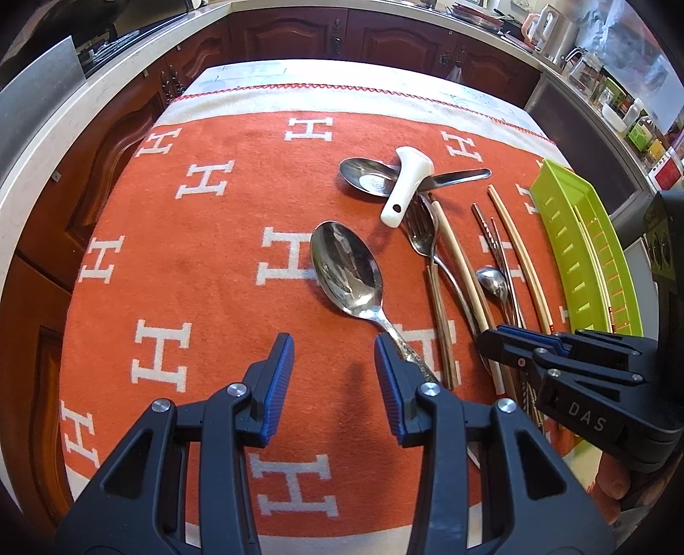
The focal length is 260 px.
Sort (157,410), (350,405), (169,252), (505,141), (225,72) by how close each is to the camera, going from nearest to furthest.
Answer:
(157,410)
(350,405)
(169,252)
(505,141)
(225,72)

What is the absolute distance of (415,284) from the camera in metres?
0.176

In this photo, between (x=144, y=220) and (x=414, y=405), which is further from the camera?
(x=144, y=220)

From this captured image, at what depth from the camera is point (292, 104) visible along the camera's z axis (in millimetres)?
263

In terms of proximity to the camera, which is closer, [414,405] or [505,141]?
[414,405]

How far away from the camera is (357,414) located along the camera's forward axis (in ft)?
0.446

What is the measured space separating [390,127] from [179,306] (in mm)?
266

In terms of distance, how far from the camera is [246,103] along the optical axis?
0.862 feet

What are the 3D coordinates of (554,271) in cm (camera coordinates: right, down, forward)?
(22.0, 0.3, 19.6)

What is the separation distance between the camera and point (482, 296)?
0.549 ft

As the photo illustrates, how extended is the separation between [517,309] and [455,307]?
0.197 feet

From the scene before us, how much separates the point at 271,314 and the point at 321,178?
0.119 metres

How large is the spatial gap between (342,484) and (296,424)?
0.157ft

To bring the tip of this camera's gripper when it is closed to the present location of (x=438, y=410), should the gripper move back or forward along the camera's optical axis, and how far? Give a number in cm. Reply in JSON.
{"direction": "back", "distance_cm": 6.4}

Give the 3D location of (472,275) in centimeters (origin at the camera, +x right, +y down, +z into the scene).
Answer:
(10.0, 0.5, 17.4)

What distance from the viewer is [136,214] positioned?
18.1 cm

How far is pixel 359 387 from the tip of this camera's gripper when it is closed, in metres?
0.040

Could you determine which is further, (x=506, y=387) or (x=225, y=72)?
(x=225, y=72)

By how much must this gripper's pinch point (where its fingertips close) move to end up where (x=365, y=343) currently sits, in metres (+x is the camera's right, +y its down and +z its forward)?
(0.019, 0.011, 0.025)

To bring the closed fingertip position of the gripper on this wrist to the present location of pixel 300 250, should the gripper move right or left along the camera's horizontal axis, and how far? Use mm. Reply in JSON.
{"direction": "left", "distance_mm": 24}

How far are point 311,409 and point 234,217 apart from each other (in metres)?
0.144

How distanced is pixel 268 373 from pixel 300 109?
0.909ft

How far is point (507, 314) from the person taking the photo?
0.168 m

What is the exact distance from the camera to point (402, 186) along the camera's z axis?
6.96 inches

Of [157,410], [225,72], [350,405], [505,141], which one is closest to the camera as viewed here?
[157,410]

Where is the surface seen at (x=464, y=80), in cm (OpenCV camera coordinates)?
(46.1, -67.3, 67.8)

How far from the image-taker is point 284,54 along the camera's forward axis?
24.13 inches
